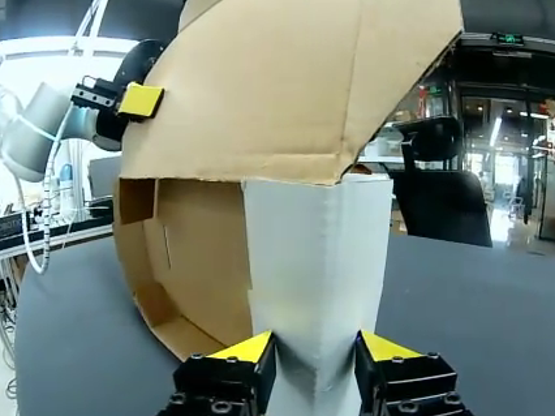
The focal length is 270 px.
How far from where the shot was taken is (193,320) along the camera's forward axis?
0.723 ft

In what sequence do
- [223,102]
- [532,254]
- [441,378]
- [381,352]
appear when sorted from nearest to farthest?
[441,378] < [381,352] < [223,102] < [532,254]

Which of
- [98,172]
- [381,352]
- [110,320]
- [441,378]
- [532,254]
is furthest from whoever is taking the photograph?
[98,172]

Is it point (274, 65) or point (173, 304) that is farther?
point (173, 304)

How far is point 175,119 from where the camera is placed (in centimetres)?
14.3

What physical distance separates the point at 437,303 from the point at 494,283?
12.2cm

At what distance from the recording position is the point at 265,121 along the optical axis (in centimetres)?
9.2

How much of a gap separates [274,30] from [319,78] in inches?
2.00

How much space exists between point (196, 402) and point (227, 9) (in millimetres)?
202

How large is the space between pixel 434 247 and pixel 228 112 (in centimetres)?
49.7

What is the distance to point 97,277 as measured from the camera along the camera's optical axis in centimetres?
35.0

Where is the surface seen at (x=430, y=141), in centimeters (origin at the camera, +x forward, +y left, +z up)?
(77.1, -48.3, 22.9)

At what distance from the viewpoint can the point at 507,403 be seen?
0.09 m

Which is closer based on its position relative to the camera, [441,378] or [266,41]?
[441,378]

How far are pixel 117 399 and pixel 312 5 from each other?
0.25 meters

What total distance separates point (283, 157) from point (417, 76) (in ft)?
0.17

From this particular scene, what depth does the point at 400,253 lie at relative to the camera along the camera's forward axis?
1.439 ft

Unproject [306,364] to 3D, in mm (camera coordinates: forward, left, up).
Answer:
(88, -9, -57)

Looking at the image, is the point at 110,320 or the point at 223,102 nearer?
the point at 223,102

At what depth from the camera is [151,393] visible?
0.456 ft

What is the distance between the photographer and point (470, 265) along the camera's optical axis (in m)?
0.35

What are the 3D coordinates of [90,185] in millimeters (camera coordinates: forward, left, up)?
(2438, 2015, 292)

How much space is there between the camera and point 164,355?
184 mm
